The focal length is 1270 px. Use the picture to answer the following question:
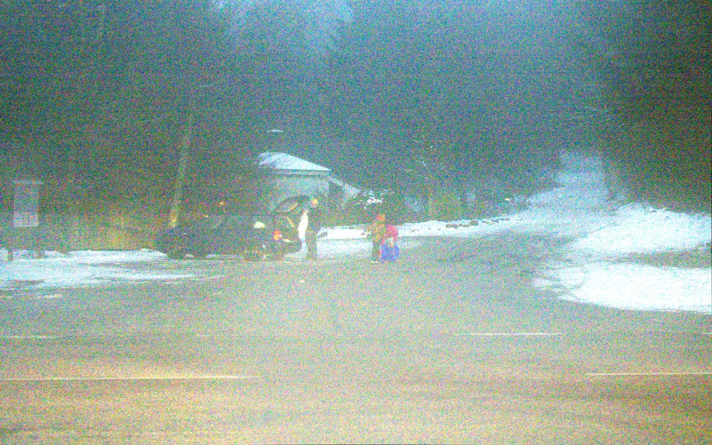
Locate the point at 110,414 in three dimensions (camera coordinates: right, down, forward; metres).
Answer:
(-1.77, 1.42, 9.28)

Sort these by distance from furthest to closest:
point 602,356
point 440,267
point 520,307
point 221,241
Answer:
1. point 221,241
2. point 440,267
3. point 520,307
4. point 602,356

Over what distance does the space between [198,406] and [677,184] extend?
2810 cm

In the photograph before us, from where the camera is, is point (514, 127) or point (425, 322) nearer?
point (425, 322)

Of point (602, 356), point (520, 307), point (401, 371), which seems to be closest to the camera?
point (401, 371)

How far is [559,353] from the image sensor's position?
13.2 m

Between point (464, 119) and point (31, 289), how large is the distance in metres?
46.5

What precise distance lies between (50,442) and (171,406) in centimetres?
147

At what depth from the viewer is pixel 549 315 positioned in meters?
18.3

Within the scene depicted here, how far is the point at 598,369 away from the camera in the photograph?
11.7 m

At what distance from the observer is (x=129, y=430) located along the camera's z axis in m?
8.71

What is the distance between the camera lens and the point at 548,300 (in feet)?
74.7

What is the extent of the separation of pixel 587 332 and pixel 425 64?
5196 centimetres

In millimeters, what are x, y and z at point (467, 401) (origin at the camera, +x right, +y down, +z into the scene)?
(888, 1425, 9957)

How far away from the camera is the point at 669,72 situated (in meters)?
34.6

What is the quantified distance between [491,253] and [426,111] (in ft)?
89.8

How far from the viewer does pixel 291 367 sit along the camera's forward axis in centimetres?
1163

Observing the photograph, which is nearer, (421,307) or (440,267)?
(421,307)

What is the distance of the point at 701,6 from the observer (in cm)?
3938

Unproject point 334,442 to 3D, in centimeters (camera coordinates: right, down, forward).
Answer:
(-12, 145, 823)

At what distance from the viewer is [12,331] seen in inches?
599

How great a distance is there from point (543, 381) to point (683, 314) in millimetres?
8704

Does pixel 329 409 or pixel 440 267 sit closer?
pixel 329 409
